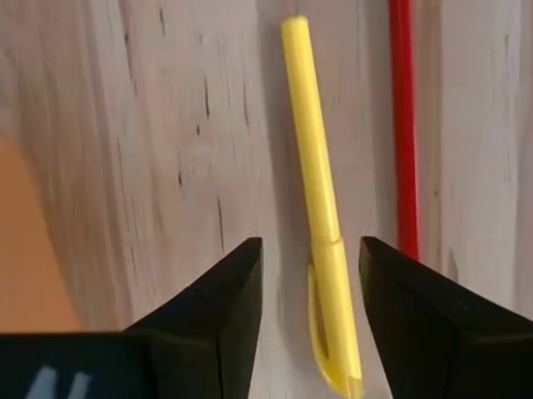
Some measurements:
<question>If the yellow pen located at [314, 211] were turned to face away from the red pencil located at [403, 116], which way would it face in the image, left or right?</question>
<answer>left</answer>
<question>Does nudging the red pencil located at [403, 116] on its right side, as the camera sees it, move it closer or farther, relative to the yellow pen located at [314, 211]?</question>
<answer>closer</answer>
